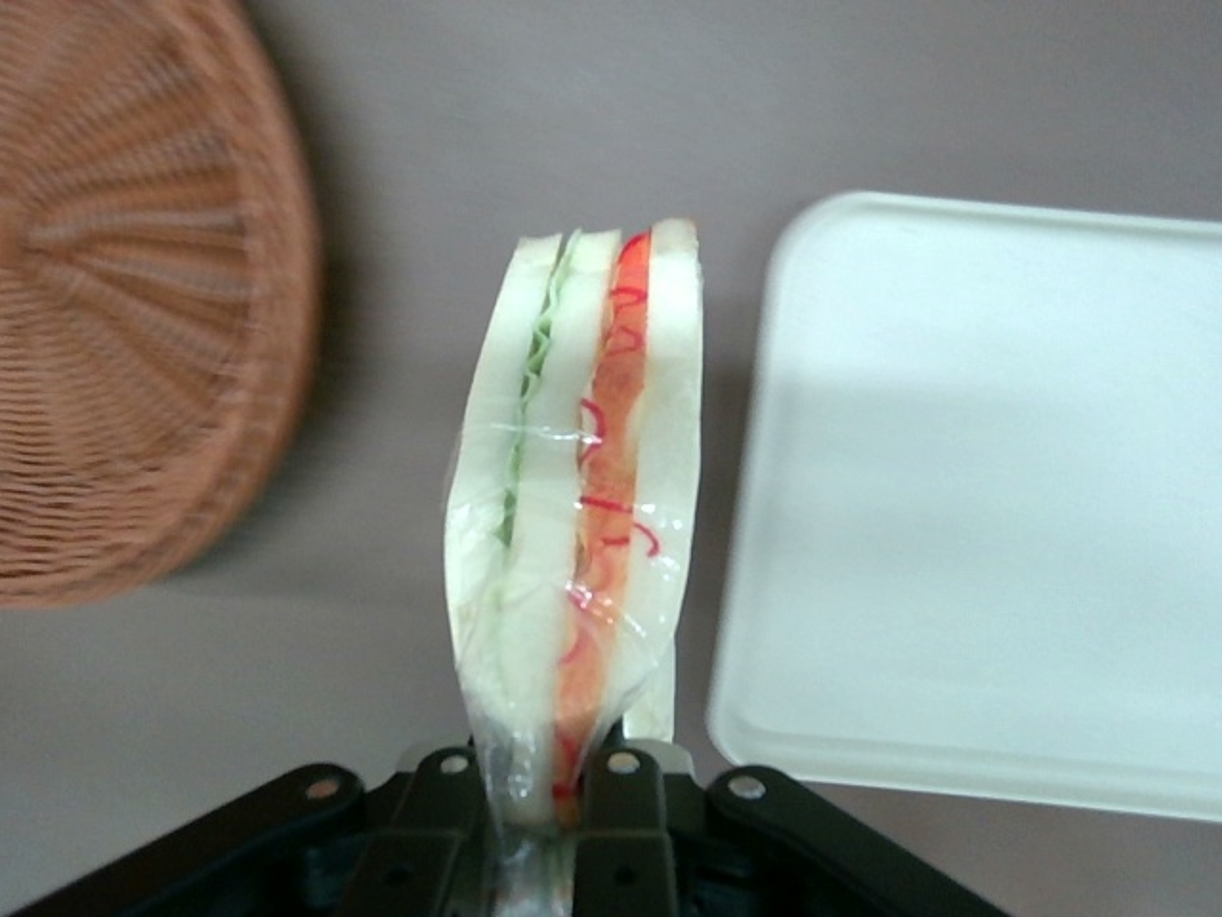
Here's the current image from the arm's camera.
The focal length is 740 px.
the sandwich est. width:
4.7cm
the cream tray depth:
31.8cm
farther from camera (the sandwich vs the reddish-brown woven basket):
the reddish-brown woven basket
